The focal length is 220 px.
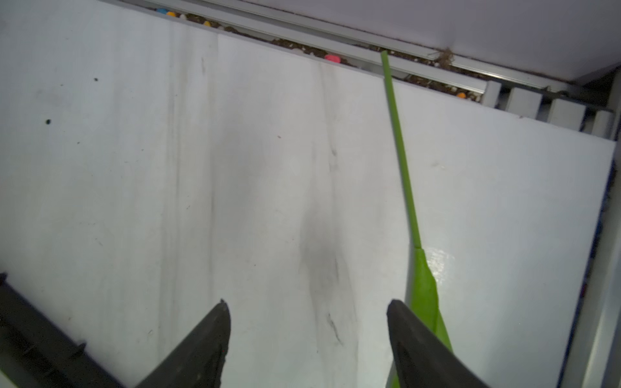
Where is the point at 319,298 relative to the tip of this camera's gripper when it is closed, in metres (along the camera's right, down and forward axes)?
(0.008, 0.024, 0.063)

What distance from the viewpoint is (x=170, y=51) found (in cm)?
20.7

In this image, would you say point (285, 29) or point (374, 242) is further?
point (285, 29)

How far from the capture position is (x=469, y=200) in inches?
6.03

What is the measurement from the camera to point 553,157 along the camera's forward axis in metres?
0.149

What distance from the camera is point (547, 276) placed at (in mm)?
141

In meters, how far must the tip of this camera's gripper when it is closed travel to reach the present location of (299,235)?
0.074

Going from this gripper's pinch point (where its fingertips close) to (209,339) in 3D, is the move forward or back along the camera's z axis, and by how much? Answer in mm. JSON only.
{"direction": "back", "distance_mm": 18}

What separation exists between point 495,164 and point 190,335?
20.0 centimetres

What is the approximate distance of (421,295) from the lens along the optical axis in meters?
0.140

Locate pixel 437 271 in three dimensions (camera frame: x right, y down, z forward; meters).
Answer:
(0.090, 0.052, 0.150)

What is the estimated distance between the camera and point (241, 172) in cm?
18.1

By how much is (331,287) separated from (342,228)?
0.134 ft

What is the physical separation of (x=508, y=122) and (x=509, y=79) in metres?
0.083

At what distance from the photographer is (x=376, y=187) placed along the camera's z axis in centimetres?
16.3

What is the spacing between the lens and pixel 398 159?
163 millimetres

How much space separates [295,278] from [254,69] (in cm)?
16.7

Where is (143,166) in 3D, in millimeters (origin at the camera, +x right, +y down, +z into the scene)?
(-146, -19, 195)

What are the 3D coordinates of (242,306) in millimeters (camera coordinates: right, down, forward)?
(-49, 83, 166)

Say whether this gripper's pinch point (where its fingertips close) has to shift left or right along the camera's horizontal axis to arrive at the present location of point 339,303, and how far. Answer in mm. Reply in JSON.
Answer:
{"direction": "right", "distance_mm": 23}

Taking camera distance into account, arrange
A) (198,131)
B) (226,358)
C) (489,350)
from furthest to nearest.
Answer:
(198,131)
(226,358)
(489,350)

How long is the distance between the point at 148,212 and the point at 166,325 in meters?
0.088

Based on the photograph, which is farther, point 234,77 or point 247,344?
point 234,77

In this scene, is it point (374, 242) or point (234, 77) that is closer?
point (374, 242)

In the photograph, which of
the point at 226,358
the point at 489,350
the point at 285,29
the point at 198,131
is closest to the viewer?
the point at 489,350

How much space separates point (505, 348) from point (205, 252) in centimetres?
21.8

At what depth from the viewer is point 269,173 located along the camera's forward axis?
17.7 cm
